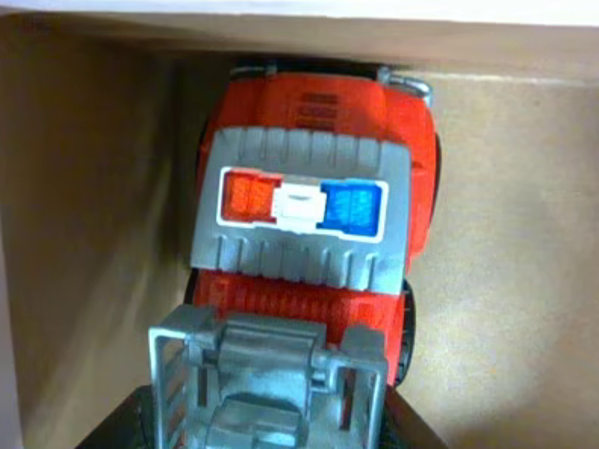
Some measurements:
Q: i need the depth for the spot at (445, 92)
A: 15.1 cm
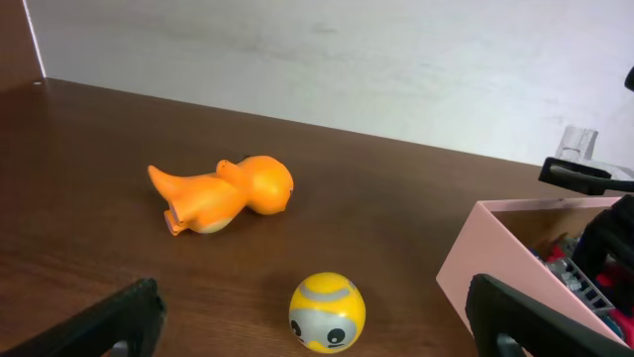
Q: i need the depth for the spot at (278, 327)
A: 26.1 cm
